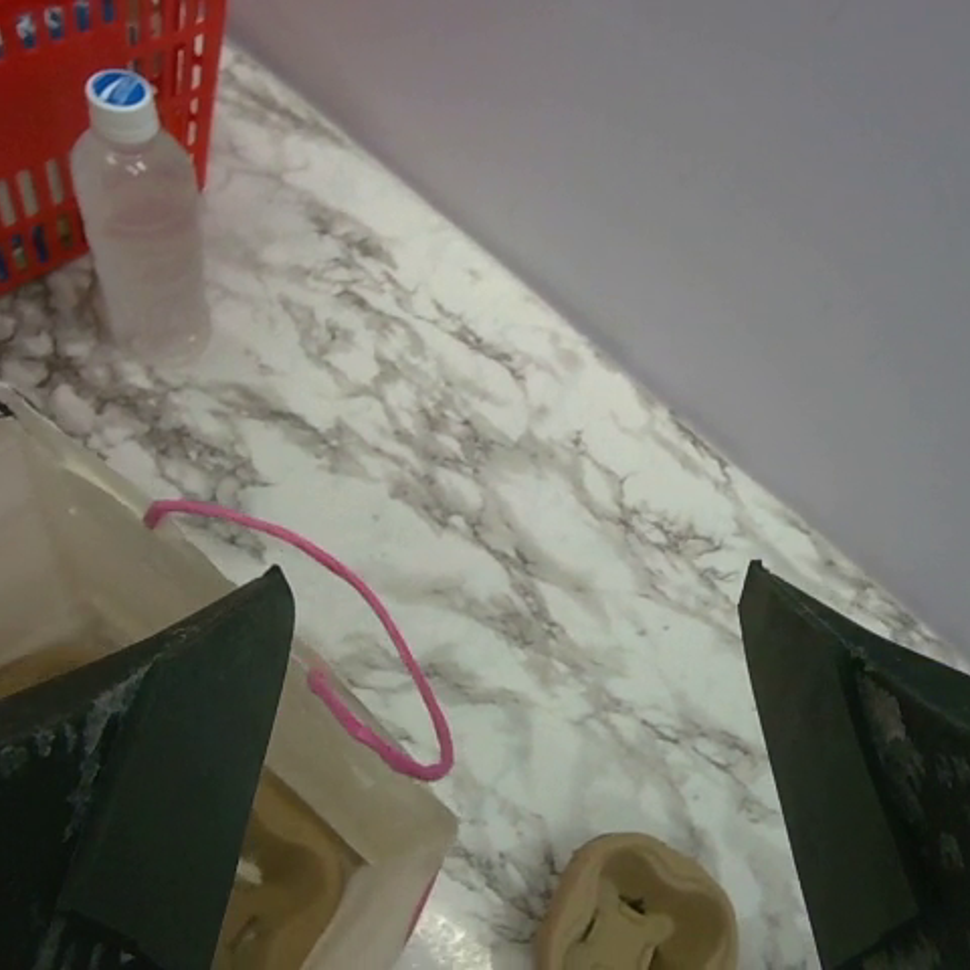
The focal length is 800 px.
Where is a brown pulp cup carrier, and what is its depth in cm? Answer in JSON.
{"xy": [633, 908], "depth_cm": 47.8}
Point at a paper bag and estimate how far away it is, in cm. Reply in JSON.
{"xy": [13, 514], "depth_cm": 28.3}
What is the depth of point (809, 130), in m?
0.476
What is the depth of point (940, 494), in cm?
58.5
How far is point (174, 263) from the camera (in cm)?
48.1
